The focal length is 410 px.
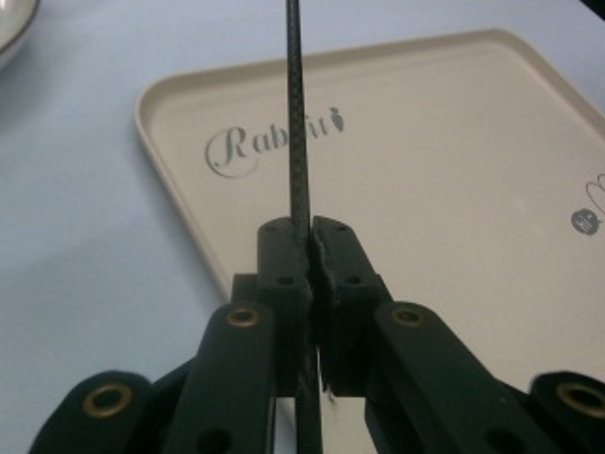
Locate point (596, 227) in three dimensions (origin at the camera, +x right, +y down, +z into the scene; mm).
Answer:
(208, 1, 312)

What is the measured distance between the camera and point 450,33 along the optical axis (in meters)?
0.35

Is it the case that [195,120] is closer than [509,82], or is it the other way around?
[195,120]

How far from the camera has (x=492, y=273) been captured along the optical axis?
251 millimetres

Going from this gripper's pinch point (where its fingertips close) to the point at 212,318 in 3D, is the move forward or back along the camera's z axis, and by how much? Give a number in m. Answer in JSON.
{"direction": "back", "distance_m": 0.043}

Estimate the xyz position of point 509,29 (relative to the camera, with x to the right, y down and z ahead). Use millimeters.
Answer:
(207, -200, 433)

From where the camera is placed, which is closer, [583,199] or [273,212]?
[273,212]

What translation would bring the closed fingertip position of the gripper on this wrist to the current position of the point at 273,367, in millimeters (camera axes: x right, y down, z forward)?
(-3, 14, -52)

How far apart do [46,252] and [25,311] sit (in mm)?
26

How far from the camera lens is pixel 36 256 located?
0.520ft

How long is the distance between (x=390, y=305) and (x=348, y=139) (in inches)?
7.70

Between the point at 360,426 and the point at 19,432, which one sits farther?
the point at 360,426

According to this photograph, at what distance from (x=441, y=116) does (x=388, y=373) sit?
27.7 cm

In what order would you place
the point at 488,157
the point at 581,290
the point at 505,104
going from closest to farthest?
the point at 581,290
the point at 488,157
the point at 505,104

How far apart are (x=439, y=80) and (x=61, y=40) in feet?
0.88

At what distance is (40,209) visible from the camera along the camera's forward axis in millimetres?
168

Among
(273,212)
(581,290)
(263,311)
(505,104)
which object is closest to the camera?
(263,311)

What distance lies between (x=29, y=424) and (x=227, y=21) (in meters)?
0.26

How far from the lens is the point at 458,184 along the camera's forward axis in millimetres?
279

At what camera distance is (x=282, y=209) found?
0.21 m

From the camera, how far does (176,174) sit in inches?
7.87

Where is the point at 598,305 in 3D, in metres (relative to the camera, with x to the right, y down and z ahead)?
(0.182, 0.049, 0.272)

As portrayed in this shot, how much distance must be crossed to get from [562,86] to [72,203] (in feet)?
1.36

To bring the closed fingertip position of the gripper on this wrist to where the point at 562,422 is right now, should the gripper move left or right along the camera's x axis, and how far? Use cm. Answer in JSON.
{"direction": "right", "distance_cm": 3.5}

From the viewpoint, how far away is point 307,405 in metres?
0.08

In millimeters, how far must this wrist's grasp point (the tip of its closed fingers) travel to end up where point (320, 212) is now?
112

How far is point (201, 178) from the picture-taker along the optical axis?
0.671ft
